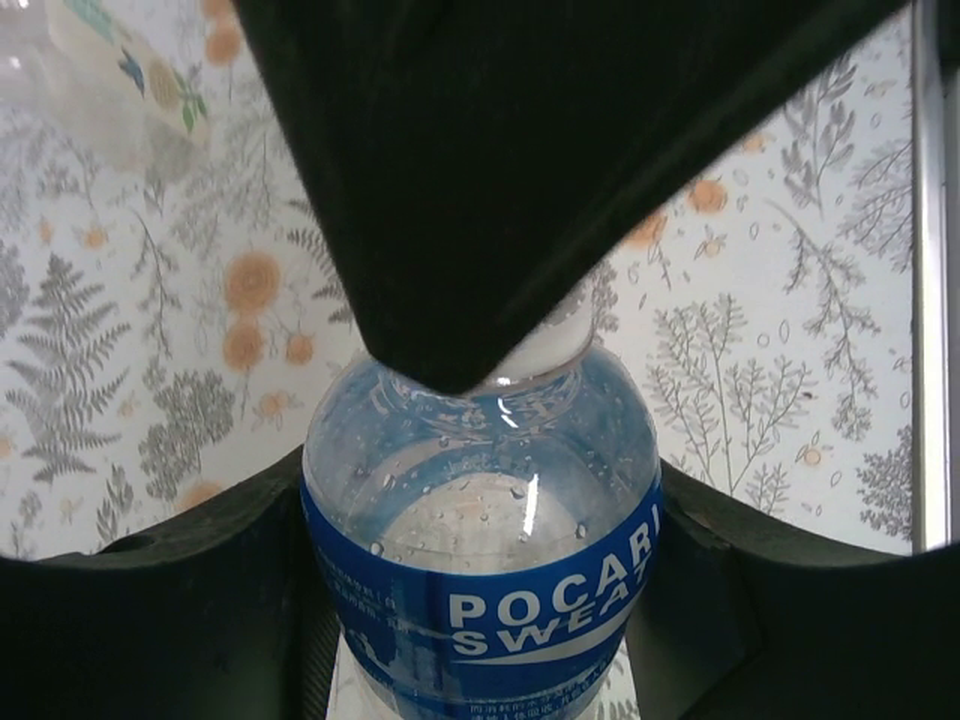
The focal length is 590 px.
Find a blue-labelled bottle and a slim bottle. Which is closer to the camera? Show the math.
Blue-labelled bottle: pixel (480, 585), depth ≈ 7.6 cm
Slim bottle: pixel (113, 68), depth ≈ 31.1 cm
Comparison: 7.6 < 31.1
Closer: blue-labelled bottle
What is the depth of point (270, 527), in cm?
8.5
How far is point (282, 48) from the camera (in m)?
0.04
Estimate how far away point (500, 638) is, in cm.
8.0
